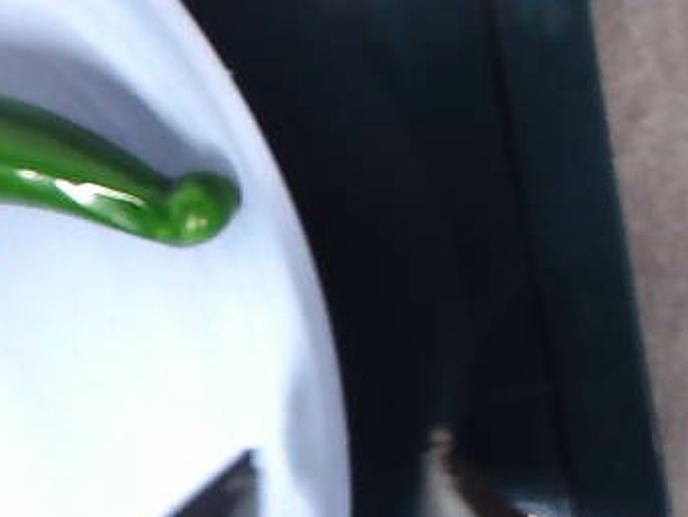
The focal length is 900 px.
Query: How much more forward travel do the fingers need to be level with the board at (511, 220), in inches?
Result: 0.9 inches
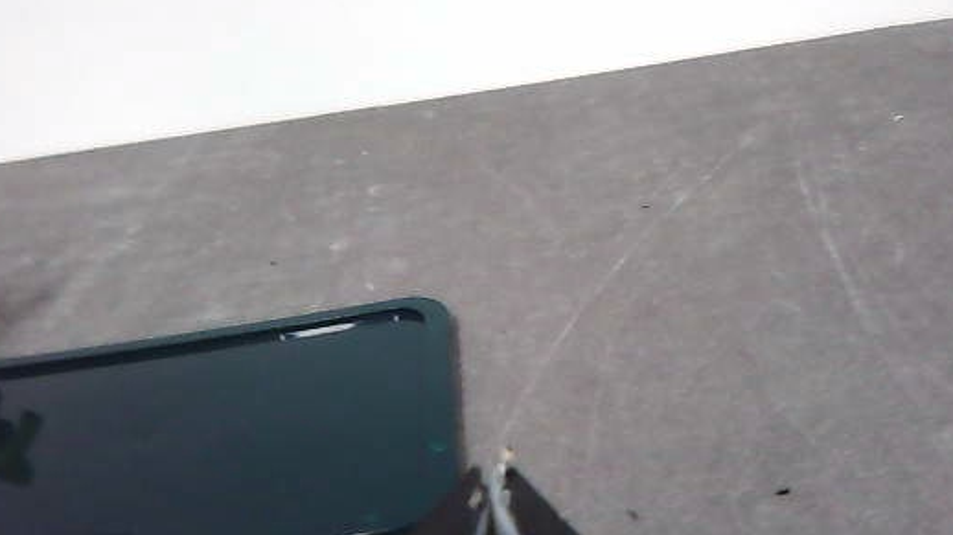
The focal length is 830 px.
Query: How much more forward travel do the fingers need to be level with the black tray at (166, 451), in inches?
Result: 8.0 inches
